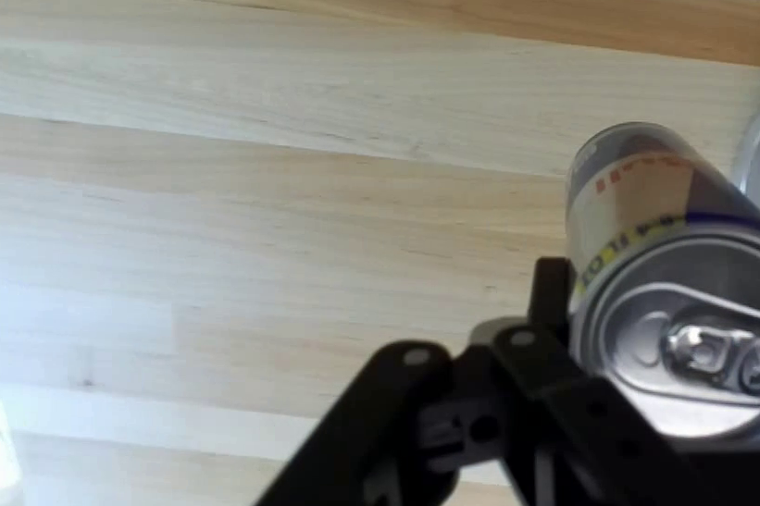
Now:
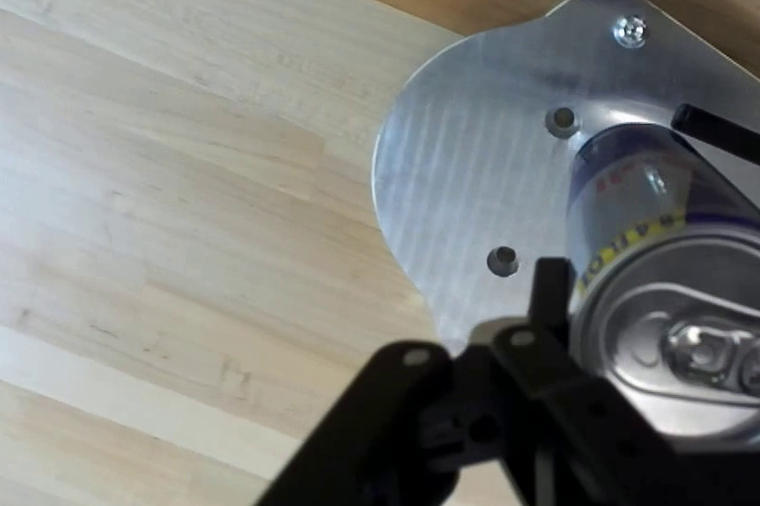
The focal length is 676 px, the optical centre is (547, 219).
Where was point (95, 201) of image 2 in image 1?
[472, 299]
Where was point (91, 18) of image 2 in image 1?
[454, 143]
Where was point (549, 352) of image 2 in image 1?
on the gripper
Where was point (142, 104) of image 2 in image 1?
[506, 205]
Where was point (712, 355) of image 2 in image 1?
moved
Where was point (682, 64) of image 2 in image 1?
out of view
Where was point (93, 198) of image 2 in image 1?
[469, 297]
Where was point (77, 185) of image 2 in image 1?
[454, 289]
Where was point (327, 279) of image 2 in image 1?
hidden
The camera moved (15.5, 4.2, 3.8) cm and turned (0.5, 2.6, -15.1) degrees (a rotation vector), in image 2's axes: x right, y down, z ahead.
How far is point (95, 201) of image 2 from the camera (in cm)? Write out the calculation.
Match in image 1: (472, 299)
Lens distortion: small
Corrected for the turn = (472, 299) rotated by (-0.5, -2.6, 15.1) degrees = (422, 279)
Shift in x = 422 − 95 = 327 px
Pixels from centre = 422 − 547 = -125 px
Depth = (focal length × move right − pixels from centre × move ahead) / shift = (676 × 15.5 − (-125) × 3.8) / 327 = (10478 − (-475)) / 327 = 10953 / 327 = 33.5 cm
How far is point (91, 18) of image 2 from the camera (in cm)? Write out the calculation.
Match in image 1: (454, 143)
Lens distortion: small
Corrected for the turn = (454, 143) rotated by (-0.5, -2.6, 15.1) degrees = (445, 123)
Shift in x = 445 − 91 = 354 px
Pixels from centre = 445 − 547 = -102 px
Depth = (focal length × move right − pixels from centre × move ahead) / shift = (676 × 15.5 − (-102) × 3.8) / 354 = (10478 − (-387.6)) / 354 = 10865.6 / 354 = 30.7 cm
